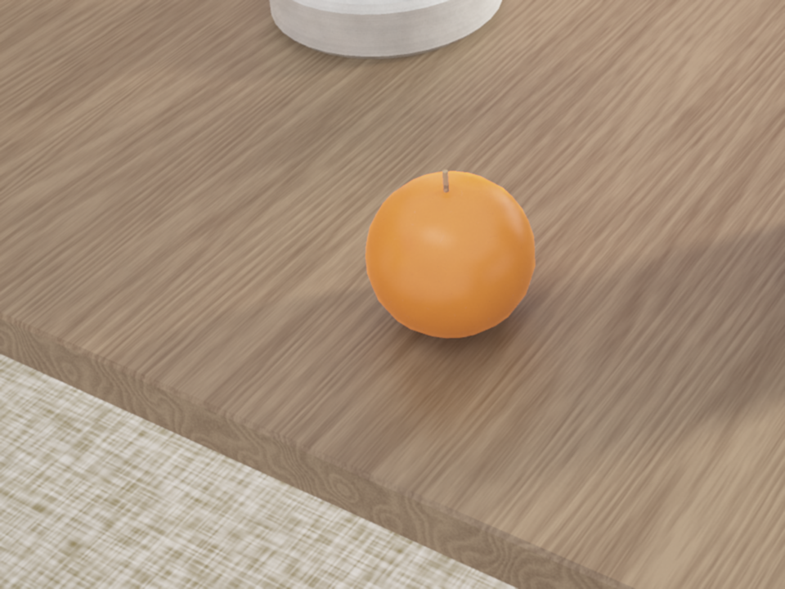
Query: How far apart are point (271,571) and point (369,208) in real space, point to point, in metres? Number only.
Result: 0.961
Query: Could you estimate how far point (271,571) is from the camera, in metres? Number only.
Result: 1.657
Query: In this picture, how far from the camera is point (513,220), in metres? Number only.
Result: 0.654
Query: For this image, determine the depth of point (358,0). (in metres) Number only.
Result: 0.864
